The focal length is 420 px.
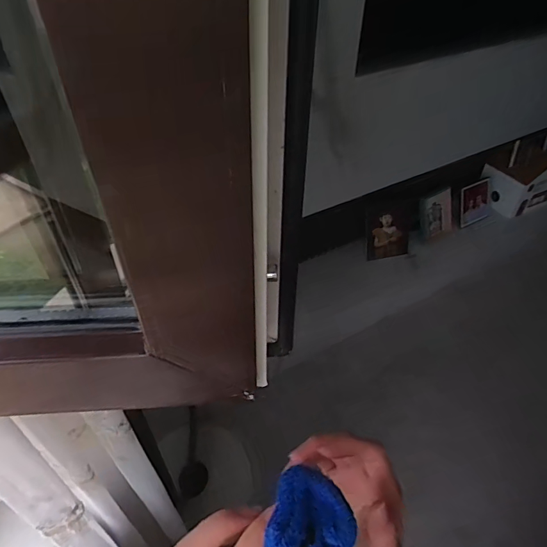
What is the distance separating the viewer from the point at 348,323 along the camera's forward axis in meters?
2.04

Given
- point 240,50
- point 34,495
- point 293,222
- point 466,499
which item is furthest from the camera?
point 466,499

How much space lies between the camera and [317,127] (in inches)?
57.19

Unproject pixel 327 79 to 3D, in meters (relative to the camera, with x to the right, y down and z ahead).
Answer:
(0.165, -0.590, 1.283)

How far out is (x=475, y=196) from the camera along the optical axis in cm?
195.1

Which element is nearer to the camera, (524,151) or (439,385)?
(439,385)

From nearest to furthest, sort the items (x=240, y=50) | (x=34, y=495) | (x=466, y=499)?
(x=240, y=50), (x=34, y=495), (x=466, y=499)

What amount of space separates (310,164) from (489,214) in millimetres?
994

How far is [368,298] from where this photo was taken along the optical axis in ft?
6.25

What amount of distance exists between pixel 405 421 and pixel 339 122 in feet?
3.25

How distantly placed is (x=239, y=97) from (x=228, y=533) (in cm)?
19.3

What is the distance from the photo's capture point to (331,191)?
1636 millimetres

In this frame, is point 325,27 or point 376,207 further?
point 376,207

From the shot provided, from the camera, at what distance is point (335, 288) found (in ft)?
6.57

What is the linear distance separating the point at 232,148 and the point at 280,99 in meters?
0.06

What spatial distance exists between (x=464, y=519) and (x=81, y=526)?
1.17 meters

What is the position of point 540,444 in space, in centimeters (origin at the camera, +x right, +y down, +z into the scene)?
(67.8, 43.5, 107.1)

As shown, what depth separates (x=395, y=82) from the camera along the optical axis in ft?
4.56

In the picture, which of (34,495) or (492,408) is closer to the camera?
(34,495)

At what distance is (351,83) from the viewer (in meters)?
1.23

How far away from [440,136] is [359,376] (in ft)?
2.90

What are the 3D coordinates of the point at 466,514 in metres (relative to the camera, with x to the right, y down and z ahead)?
(0.578, 0.720, 1.261)

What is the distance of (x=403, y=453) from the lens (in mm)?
1384
